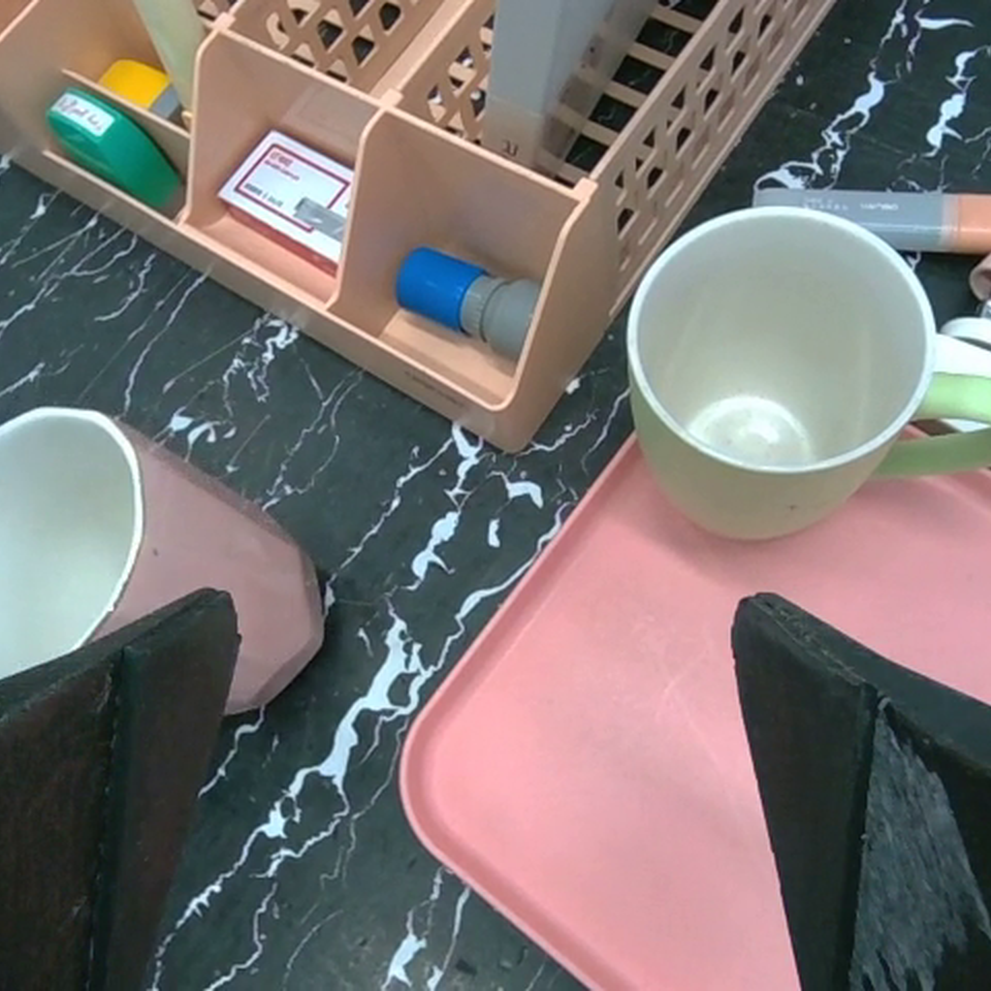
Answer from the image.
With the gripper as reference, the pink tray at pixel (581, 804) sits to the right.
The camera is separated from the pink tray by 12 inches.
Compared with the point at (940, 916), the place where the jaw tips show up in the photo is higher.
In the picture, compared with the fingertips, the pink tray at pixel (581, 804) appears lower.
